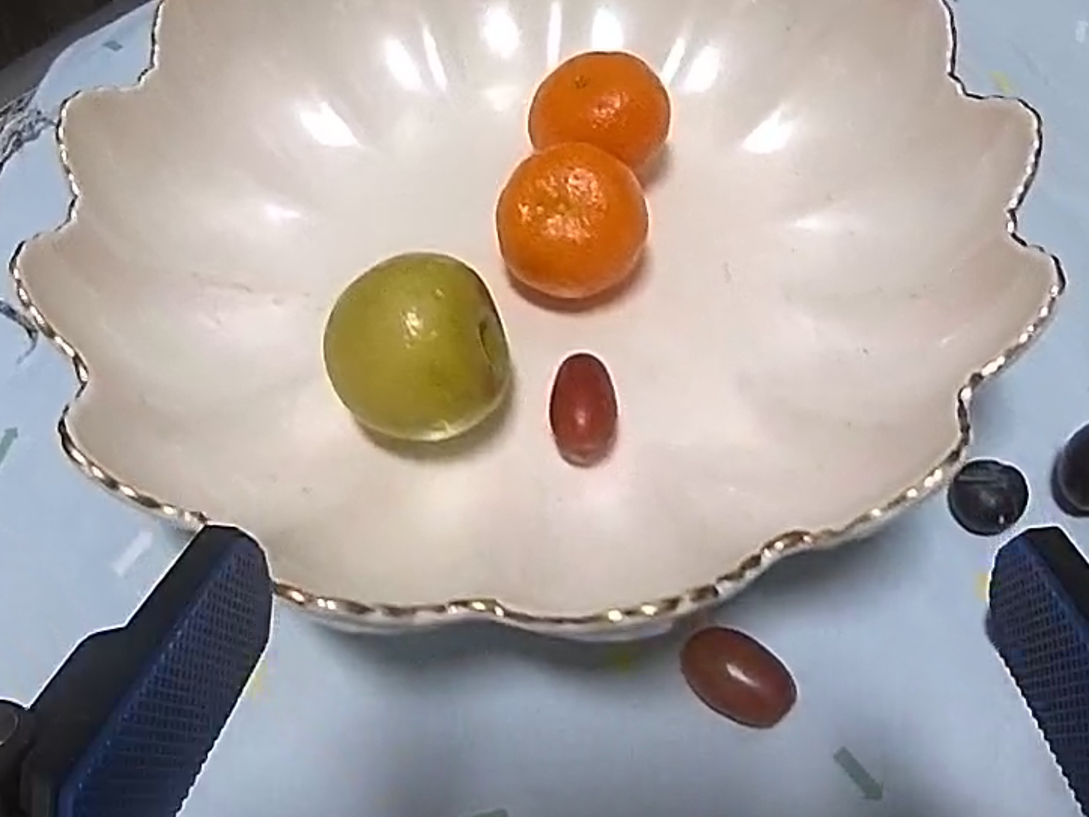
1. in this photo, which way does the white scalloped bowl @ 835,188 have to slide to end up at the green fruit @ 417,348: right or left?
left
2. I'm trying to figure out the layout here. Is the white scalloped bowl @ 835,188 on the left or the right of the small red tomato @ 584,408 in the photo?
right
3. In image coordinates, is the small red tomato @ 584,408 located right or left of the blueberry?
left
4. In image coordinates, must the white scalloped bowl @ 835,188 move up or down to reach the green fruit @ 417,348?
down
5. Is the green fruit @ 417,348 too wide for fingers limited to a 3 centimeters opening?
yes
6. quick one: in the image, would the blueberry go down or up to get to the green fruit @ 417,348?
up
